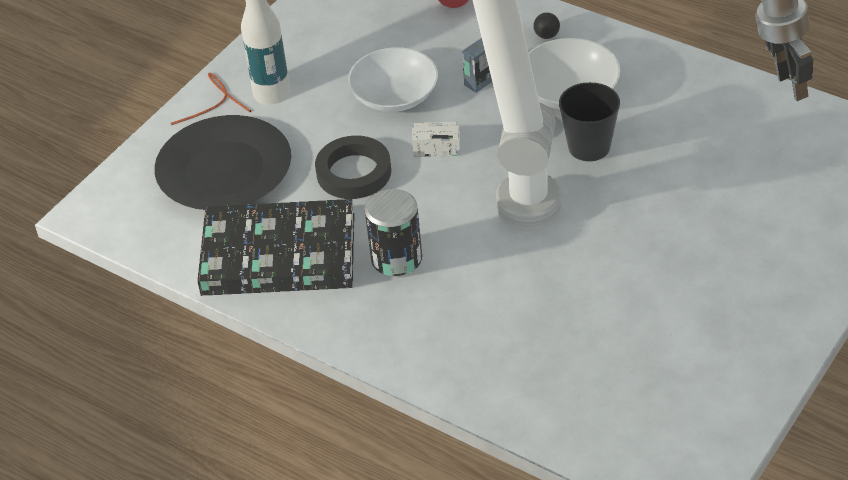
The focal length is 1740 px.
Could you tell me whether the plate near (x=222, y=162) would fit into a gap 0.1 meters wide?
No
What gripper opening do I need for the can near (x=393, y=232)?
0.07 meters
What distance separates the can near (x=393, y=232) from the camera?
2.41 meters
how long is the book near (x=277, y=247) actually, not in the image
0.22 meters
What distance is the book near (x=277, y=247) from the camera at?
2.50 meters
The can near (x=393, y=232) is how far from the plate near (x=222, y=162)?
0.38 meters
